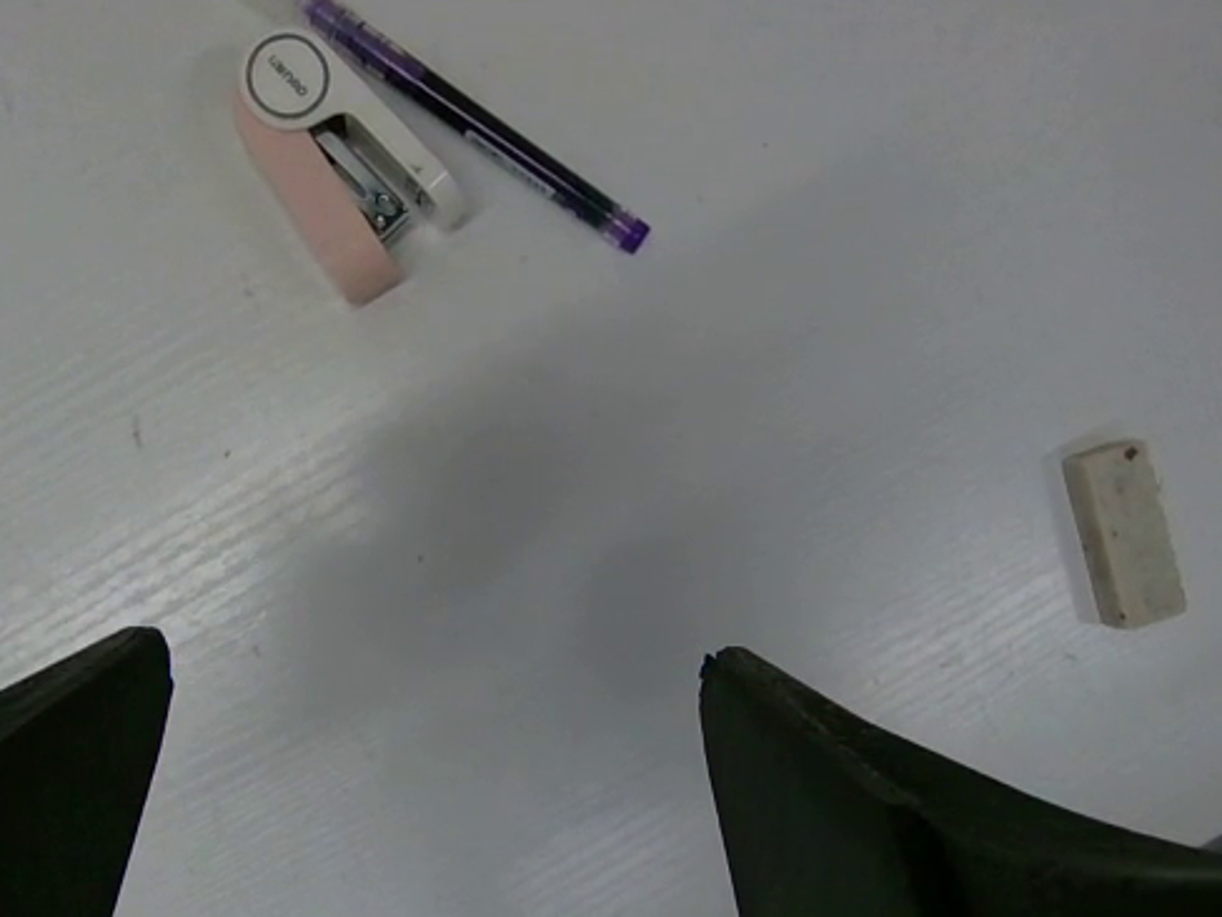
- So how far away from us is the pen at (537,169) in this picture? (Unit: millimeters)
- 275 mm
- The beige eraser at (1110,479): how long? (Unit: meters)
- 0.054 m
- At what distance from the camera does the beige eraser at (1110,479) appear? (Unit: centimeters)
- 28.8 cm
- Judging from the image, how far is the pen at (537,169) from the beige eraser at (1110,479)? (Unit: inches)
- 7.5 in
